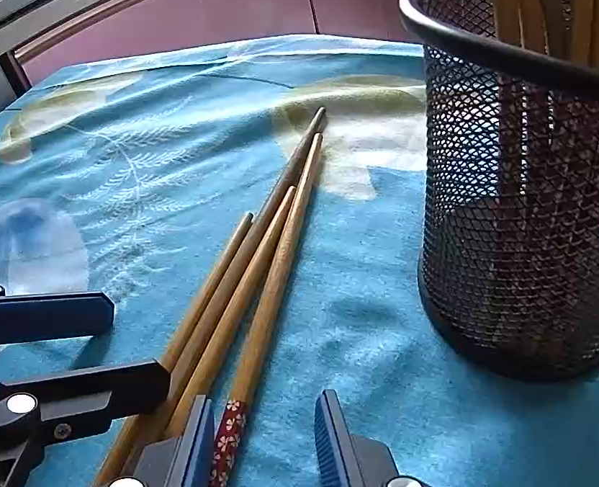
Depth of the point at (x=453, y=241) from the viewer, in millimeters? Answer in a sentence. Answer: The distance from the camera to the point at (x=453, y=241) is 117 millimeters.
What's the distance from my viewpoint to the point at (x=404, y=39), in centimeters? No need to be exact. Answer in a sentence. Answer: From the lens, the point at (x=404, y=39) is about 143 centimeters away.
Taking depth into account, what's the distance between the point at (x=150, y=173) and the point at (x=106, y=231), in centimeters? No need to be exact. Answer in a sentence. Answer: In the real scene, the point at (x=150, y=173) and the point at (x=106, y=231) are separated by 5 centimeters, point to point.
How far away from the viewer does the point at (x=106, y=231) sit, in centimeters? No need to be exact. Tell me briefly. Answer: The point at (x=106, y=231) is at a depth of 21 centimeters.
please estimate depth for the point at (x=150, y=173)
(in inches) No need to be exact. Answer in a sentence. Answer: The point at (x=150, y=173) lies at roughly 9 inches from the camera.
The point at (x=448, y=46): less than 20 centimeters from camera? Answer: yes
